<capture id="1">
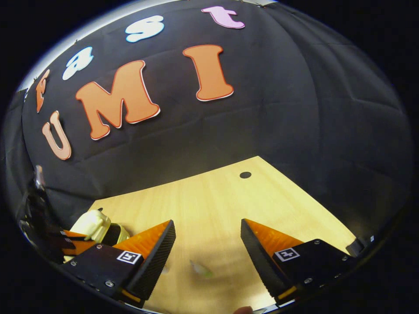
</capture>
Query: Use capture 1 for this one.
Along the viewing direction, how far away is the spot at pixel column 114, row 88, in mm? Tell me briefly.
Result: About 397 mm from the camera.
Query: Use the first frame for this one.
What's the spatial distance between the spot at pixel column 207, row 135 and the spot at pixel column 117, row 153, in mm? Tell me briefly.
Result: Just about 434 mm.
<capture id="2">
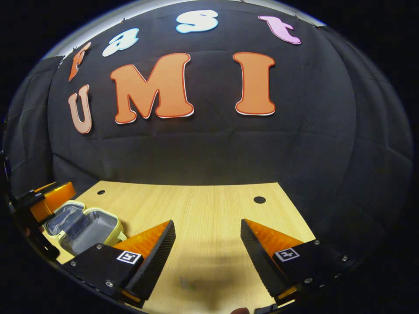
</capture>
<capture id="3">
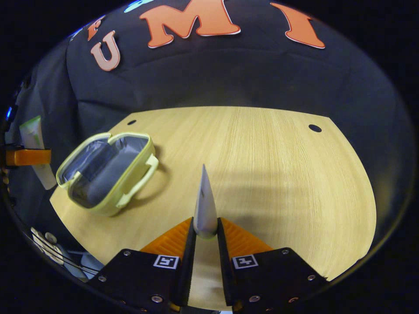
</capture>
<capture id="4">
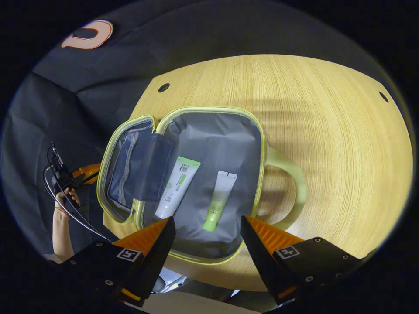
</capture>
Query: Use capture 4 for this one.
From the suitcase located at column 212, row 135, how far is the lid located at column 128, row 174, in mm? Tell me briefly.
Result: Around 264 mm.
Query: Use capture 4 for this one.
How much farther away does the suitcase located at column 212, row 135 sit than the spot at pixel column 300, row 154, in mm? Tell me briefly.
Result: Estimated 72 mm.
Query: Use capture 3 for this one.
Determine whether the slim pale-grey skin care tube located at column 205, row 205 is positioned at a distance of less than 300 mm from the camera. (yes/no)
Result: yes
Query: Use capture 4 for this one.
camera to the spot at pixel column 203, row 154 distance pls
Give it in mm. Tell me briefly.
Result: Depth: 295 mm.
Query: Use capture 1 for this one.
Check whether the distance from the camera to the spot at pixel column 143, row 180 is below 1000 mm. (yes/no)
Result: yes
